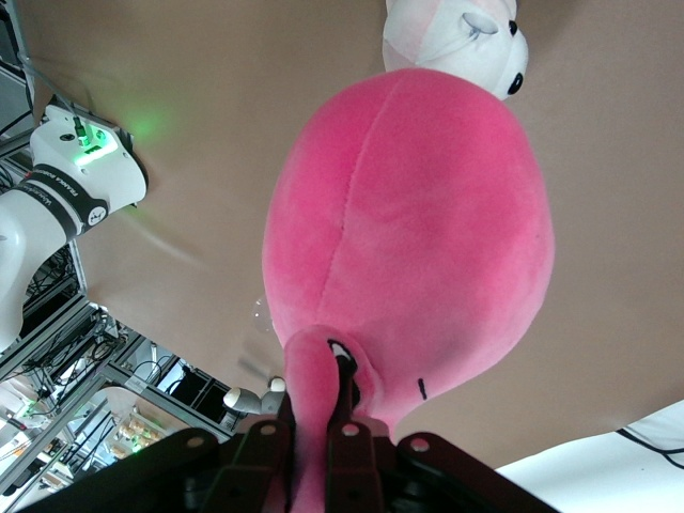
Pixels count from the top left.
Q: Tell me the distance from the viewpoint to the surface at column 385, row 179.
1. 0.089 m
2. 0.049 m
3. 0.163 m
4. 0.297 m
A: 3
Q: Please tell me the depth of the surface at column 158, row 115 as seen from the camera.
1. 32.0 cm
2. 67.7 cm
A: 2
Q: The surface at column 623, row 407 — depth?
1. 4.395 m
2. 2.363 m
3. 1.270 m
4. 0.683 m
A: 4
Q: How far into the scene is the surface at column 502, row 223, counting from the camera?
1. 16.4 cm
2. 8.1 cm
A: 1
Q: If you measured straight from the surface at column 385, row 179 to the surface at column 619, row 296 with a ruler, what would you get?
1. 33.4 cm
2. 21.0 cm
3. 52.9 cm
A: 3
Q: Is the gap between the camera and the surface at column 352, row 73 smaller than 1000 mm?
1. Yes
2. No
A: 1
